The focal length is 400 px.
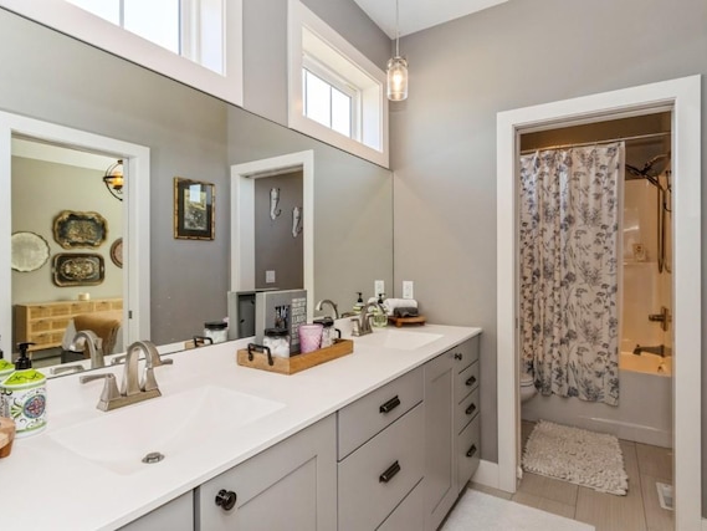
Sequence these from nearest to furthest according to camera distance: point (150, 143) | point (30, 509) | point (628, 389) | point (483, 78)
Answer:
point (30, 509) < point (150, 143) < point (483, 78) < point (628, 389)

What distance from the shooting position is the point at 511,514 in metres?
2.04

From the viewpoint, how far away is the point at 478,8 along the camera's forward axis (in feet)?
7.76

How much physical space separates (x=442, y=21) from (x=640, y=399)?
9.60ft

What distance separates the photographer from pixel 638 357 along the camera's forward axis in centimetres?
330

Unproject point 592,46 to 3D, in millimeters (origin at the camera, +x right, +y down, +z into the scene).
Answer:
(1246, -1143, 2094)

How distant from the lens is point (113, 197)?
1239mm

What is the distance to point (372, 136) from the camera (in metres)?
2.67

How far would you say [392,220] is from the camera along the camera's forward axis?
8.86ft

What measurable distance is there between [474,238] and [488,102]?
801mm

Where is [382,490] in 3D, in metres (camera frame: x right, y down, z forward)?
(0.10, 0.77, 1.36)

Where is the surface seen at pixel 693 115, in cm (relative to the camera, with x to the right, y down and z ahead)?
(156, -69, 184)

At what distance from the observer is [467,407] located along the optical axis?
7.14ft

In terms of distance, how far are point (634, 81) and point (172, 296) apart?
2362 millimetres

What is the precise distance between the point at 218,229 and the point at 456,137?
161 centimetres

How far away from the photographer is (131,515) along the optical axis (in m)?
0.63

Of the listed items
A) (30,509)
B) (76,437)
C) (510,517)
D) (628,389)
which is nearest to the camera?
(30,509)

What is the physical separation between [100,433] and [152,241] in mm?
621

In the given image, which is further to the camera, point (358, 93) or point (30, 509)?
point (358, 93)

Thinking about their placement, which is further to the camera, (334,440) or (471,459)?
(471,459)

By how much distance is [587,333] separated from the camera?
3.14 m

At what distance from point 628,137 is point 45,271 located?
12.6 ft

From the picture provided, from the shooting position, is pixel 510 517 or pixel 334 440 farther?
pixel 510 517
